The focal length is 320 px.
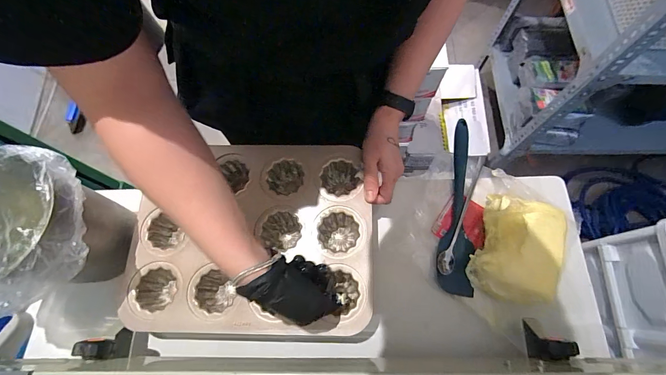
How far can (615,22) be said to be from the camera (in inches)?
27.98

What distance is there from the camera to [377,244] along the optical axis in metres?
0.462

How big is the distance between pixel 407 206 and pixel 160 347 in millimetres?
399

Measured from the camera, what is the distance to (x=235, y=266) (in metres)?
0.296

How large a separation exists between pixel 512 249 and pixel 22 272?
533 mm

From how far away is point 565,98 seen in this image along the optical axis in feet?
2.690

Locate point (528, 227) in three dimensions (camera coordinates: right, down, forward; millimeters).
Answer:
(246, 51, 389)

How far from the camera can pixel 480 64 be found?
1.321m

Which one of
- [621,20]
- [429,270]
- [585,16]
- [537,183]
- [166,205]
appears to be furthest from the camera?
[585,16]

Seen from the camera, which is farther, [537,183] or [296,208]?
[537,183]

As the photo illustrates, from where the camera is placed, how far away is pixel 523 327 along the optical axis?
1.285 feet

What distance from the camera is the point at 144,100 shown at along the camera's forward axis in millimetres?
288

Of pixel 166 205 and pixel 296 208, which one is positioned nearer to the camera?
pixel 166 205

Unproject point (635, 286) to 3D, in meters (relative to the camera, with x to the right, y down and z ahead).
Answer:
(0.491, 0.160, 0.497)

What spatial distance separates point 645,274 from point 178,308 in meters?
0.691

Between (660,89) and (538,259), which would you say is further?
(660,89)

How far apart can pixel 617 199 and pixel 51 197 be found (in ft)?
5.499

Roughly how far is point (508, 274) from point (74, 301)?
0.592 meters

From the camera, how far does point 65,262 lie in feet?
1.085

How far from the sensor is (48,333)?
1.438 ft

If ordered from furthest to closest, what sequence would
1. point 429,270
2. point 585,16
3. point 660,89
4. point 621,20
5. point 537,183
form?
point 660,89, point 585,16, point 621,20, point 537,183, point 429,270

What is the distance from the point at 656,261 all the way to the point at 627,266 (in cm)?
5.5

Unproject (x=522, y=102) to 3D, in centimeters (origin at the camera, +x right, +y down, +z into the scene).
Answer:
(62.0, -27.7, 102.3)
